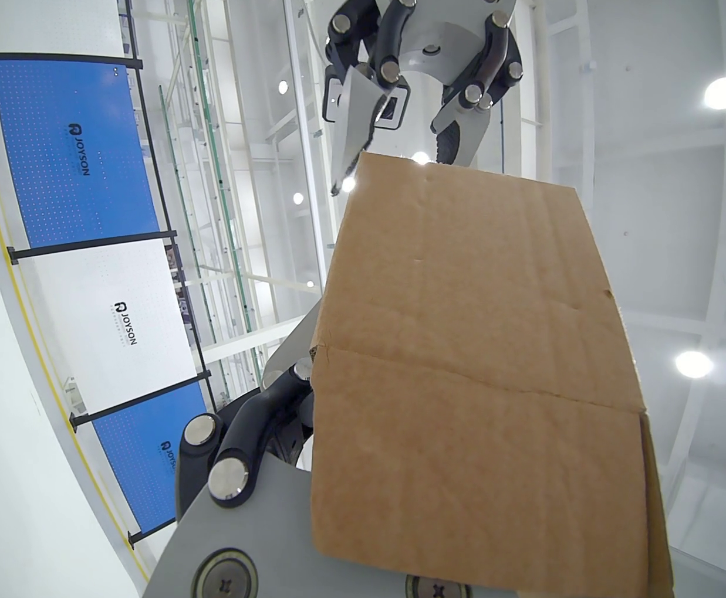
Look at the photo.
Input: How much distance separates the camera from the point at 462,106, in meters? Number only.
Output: 0.14
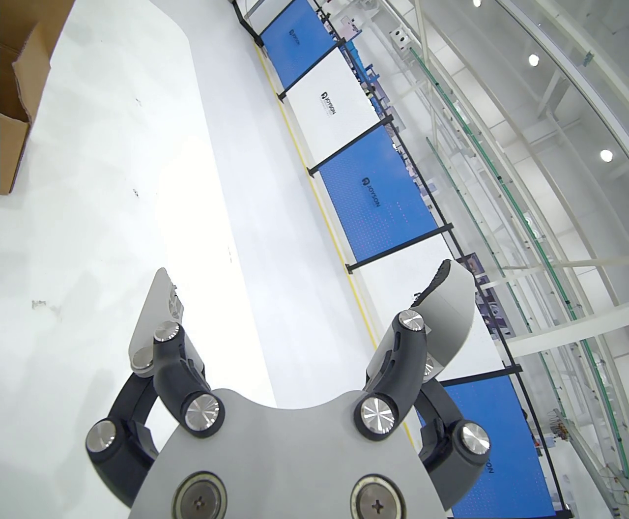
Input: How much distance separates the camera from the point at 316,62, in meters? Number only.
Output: 2.95
